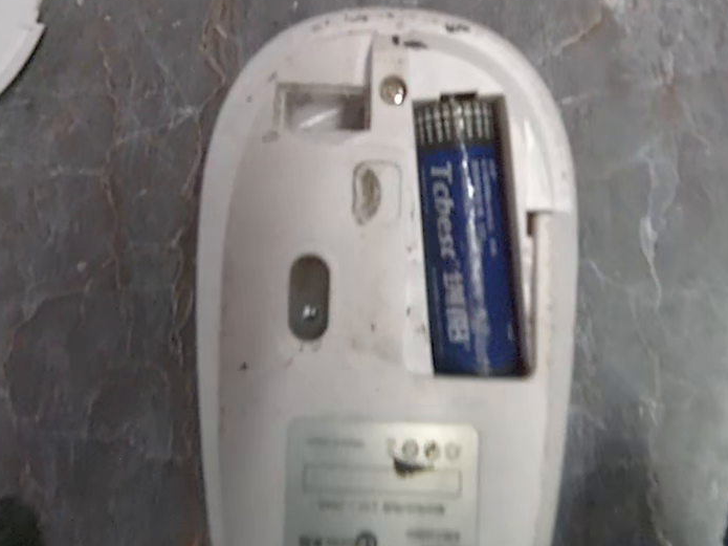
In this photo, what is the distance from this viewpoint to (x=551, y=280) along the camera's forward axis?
10.9cm

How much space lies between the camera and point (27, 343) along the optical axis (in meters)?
0.148

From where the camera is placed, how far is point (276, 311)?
0.357 feet

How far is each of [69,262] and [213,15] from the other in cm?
5.7

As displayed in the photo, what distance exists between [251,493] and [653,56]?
102 mm

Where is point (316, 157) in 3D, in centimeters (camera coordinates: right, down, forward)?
(-0.7, -1.7, 10.8)

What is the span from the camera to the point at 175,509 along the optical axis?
0.459 feet

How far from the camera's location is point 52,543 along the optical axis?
5.65 inches

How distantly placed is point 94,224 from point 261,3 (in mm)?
56

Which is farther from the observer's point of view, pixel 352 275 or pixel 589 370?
pixel 589 370

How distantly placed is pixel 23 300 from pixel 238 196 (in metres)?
0.066

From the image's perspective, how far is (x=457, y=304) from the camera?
0.109 m

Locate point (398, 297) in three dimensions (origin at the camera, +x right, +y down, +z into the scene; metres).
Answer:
(0.005, 0.003, 0.108)

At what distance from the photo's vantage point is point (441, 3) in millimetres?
139

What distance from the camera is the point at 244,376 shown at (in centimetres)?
10.9

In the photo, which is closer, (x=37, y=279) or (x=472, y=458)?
(x=472, y=458)

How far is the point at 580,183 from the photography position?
132 millimetres

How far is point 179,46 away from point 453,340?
0.281 feet

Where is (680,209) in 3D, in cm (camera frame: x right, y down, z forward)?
(5.9, -1.2, 12.8)

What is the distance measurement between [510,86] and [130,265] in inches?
3.28
